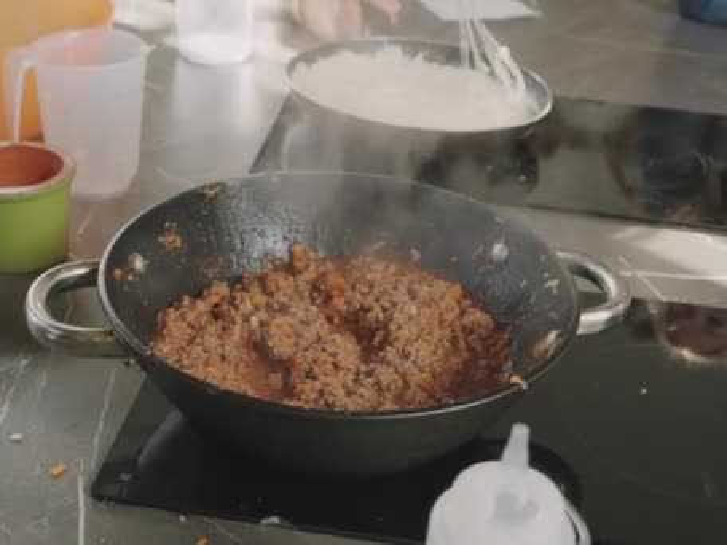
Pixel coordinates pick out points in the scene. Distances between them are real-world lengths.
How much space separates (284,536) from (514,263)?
36 cm

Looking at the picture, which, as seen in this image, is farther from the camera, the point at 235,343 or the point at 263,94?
the point at 263,94

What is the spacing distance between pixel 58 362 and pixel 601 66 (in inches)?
48.2

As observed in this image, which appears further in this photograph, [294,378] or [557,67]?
[557,67]

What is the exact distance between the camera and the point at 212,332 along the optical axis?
0.91 metres

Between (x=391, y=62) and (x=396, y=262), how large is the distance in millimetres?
557

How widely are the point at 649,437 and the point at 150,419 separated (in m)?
0.47

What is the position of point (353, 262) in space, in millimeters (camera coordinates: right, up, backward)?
(-12, 11, -1055)

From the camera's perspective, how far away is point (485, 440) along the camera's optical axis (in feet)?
2.92

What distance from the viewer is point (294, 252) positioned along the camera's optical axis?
104 centimetres

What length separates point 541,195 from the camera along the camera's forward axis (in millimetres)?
1326

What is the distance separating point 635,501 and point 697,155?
0.78m

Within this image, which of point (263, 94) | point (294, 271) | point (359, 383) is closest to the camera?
point (359, 383)

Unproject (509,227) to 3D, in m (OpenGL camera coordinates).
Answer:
(0.15, 0.05, -0.97)

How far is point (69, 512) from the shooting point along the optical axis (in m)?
0.79

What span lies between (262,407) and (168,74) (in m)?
1.06

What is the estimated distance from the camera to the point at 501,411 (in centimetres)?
77

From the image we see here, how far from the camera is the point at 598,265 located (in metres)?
0.94

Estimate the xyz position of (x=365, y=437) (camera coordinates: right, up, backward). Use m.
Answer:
(0.00, -0.12, -0.71)

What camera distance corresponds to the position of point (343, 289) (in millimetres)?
1001

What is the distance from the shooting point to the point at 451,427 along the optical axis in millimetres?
734

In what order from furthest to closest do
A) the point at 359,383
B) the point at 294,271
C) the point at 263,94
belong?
the point at 263,94
the point at 294,271
the point at 359,383
